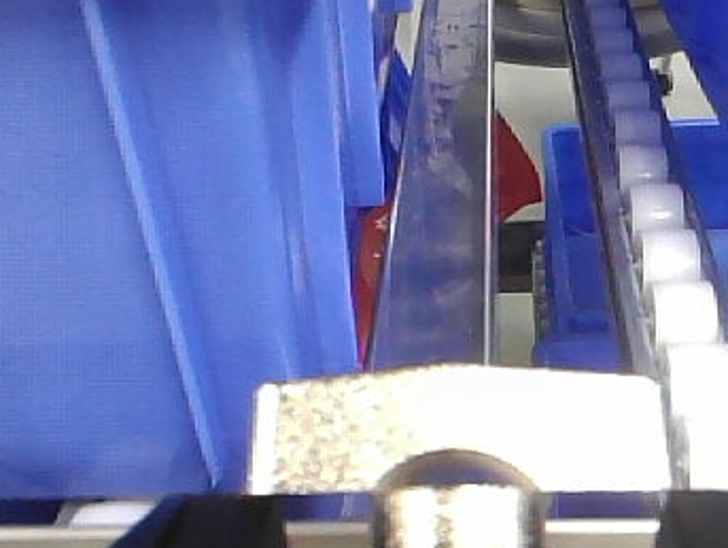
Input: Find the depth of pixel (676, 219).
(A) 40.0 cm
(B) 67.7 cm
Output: (A) 40.0 cm
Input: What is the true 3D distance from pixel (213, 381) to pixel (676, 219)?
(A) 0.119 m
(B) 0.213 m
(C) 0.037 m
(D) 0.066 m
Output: (B) 0.213 m
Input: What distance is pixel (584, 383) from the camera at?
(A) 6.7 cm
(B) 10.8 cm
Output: (B) 10.8 cm
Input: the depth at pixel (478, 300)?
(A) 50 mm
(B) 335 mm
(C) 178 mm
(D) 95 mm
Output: (B) 335 mm
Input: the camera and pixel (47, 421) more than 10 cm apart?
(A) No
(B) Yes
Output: (B) Yes
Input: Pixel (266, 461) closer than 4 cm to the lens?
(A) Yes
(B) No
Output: (B) No
